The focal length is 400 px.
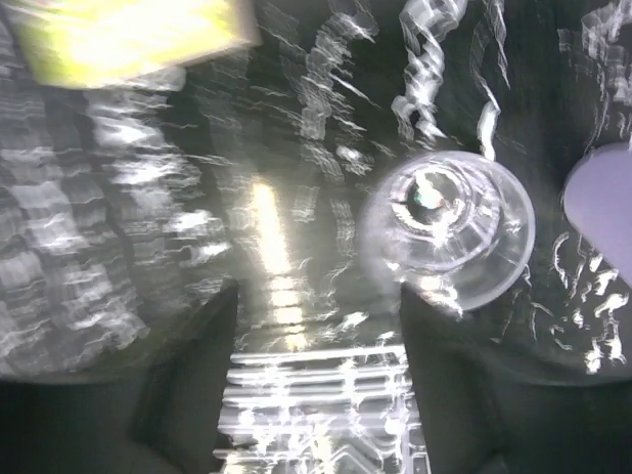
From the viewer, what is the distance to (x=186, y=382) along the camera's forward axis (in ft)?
0.31

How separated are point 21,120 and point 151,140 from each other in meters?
0.12

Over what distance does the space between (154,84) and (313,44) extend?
0.12m

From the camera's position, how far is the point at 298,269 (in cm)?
32.4

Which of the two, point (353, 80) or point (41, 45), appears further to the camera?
point (41, 45)

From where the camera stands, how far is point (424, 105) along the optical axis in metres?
0.27

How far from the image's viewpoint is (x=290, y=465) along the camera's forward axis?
1.276 feet

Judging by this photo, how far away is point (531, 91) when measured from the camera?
25.6 cm

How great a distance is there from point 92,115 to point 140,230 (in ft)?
0.32

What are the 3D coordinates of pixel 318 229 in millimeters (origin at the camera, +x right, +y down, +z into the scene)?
(2, -5, 311)

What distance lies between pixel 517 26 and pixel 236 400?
1.223 ft

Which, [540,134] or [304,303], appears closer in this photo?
[540,134]

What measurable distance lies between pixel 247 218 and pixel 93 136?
140mm

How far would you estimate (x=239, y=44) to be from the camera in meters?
0.27

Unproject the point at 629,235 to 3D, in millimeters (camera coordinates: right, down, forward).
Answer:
(141, 0, 176)

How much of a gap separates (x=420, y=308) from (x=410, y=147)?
184 millimetres

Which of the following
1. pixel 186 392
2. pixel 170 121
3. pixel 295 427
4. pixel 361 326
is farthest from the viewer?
pixel 295 427

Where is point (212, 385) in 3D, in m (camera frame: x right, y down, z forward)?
(-0.030, 0.042, 0.114)

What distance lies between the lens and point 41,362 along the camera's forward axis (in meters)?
0.41

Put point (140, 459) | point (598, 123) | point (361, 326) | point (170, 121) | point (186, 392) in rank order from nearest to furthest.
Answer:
point (140, 459) < point (186, 392) < point (598, 123) < point (170, 121) < point (361, 326)

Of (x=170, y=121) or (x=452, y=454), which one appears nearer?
(x=452, y=454)

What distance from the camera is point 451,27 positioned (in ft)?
0.83

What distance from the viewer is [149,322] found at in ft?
1.20
